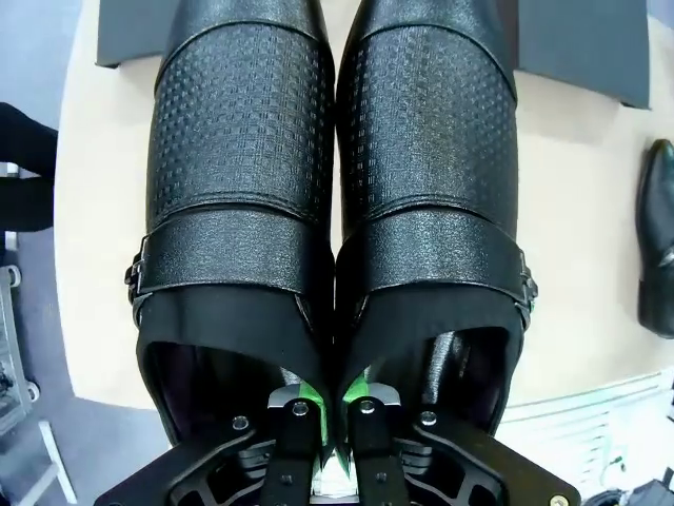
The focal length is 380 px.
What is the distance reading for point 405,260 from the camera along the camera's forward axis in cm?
10.8

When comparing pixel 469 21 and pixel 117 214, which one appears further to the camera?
pixel 117 214

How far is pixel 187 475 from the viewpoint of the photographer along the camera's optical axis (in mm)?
81

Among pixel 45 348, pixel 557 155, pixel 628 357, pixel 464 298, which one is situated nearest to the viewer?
pixel 464 298

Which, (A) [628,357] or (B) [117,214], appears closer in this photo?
(B) [117,214]

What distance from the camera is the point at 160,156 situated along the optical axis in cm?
11.9

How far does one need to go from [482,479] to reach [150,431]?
1.56m

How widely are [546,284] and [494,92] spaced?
1.134 feet

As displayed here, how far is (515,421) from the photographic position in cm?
56.1

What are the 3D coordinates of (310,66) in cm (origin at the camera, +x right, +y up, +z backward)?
(-0.9, 6.9, -12.5)

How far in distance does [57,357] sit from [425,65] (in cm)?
166.7

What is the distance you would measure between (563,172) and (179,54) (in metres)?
0.42

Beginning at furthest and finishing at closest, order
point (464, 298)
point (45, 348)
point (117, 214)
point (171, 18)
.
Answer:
point (45, 348), point (117, 214), point (171, 18), point (464, 298)

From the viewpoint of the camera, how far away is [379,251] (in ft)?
0.37

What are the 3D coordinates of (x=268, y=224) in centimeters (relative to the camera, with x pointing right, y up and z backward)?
(-2.0, 1.0, -11.0)

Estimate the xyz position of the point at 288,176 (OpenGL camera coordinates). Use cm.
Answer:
(-1.5, 2.6, -11.7)

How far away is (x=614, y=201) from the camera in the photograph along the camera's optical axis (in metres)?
0.40

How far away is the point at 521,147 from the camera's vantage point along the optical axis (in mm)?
381

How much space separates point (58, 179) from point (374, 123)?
38.7cm

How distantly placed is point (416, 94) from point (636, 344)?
1.778 ft

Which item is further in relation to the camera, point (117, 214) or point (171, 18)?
point (117, 214)

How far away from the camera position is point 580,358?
413mm

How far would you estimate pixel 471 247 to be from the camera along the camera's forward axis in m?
0.11
